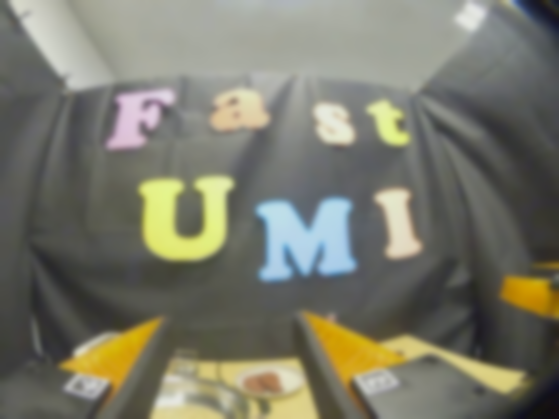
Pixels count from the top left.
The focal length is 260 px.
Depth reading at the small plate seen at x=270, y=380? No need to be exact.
62 centimetres
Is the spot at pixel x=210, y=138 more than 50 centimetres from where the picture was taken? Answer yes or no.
yes
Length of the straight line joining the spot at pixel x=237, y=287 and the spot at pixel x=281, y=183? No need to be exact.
47 centimetres
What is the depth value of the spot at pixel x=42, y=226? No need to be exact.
69 centimetres
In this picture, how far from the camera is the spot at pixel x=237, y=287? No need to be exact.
85 centimetres
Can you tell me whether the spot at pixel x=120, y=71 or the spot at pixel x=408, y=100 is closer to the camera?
the spot at pixel x=408, y=100
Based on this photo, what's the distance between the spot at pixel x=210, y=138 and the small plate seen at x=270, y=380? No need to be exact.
103 centimetres
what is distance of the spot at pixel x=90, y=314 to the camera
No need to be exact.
69 centimetres
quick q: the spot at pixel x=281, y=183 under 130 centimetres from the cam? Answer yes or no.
yes
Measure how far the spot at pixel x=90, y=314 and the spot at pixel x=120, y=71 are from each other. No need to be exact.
252 centimetres
